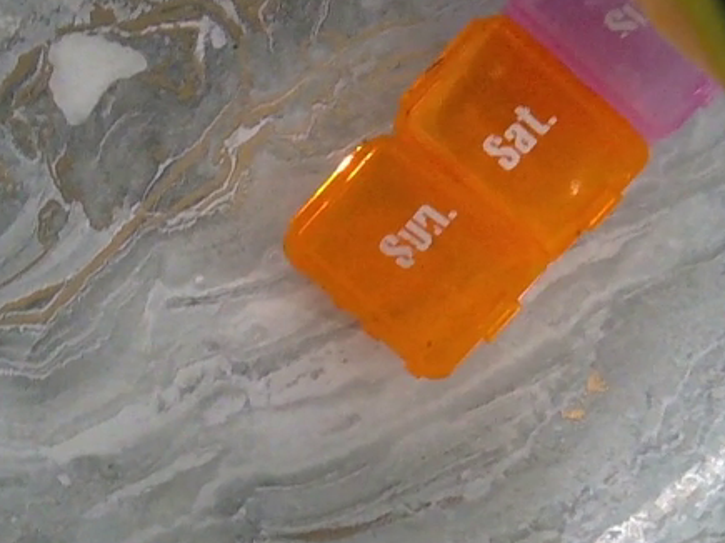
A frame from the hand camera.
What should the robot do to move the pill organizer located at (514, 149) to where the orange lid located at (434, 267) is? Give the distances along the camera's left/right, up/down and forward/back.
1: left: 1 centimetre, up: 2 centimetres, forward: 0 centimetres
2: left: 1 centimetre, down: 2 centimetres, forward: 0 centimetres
2
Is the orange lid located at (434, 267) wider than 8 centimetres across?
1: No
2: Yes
1
